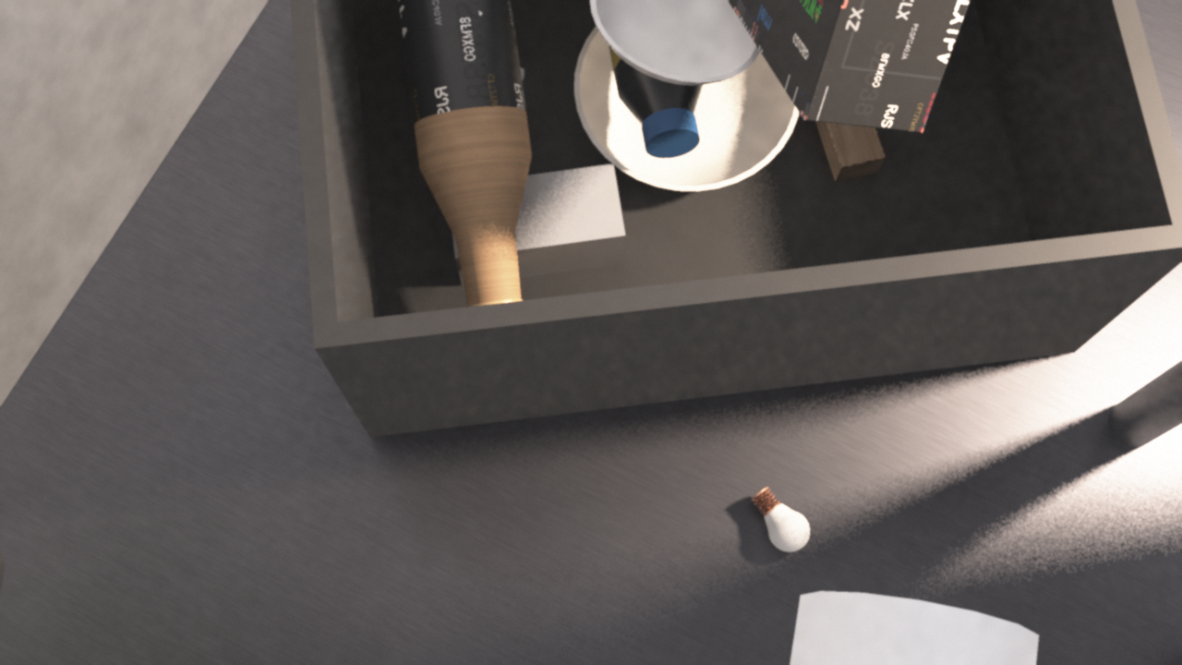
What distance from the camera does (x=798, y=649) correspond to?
367mm

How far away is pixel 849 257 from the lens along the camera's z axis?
0.806m

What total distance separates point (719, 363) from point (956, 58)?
0.269 metres

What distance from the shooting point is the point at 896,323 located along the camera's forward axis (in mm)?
690

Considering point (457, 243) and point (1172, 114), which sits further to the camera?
point (1172, 114)

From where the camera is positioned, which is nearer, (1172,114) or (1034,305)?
(1034,305)

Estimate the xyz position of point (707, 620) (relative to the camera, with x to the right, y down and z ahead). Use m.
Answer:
(0.062, 0.154, 0.746)

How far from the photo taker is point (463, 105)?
2.350 feet

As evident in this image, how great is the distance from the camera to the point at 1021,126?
2.635ft

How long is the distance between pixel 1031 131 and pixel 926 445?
0.187 metres

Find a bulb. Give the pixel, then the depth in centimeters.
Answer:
(782, 523), 74.1 centimeters

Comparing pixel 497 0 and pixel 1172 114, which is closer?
pixel 497 0

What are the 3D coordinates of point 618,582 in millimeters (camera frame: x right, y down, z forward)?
(15, 134, 752)

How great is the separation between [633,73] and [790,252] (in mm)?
143

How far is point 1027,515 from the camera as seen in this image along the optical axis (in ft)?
2.508

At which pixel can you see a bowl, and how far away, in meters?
(677,38), 0.741 meters

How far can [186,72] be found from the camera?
4.414ft

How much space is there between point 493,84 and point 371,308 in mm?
140

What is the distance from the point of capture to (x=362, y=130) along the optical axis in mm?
823
